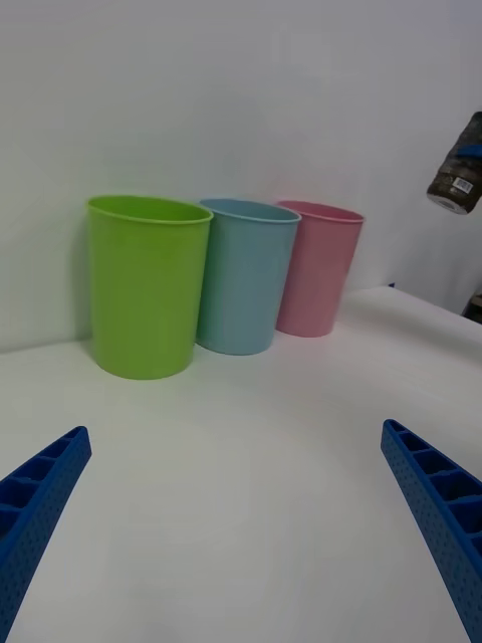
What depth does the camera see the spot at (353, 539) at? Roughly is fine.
Approximately 35 cm.

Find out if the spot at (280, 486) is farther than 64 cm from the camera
No.

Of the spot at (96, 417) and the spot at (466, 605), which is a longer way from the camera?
The spot at (96, 417).

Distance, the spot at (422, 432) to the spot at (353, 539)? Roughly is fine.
Approximately 20 cm.

